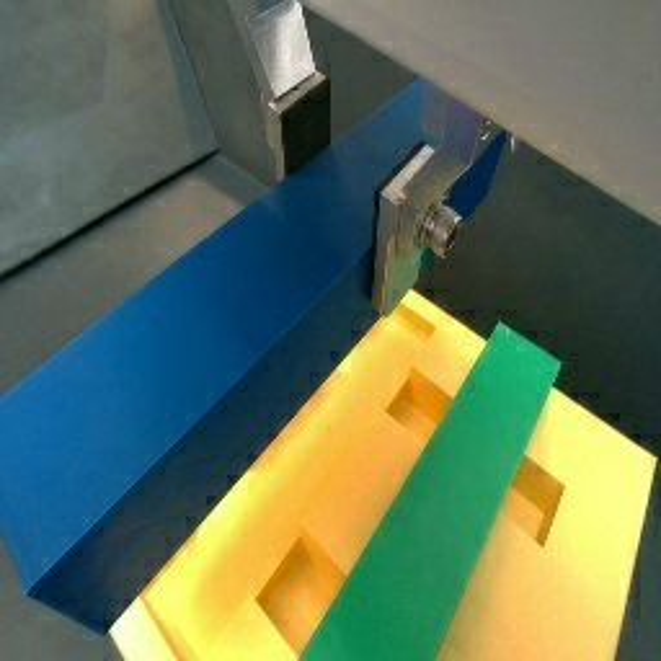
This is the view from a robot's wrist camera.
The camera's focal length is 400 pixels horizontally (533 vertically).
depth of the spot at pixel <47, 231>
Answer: 37.9 centimetres.
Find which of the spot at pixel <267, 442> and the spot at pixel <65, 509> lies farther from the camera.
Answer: The spot at pixel <267, 442>.
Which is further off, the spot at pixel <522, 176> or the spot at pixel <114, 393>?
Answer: The spot at pixel <522, 176>.
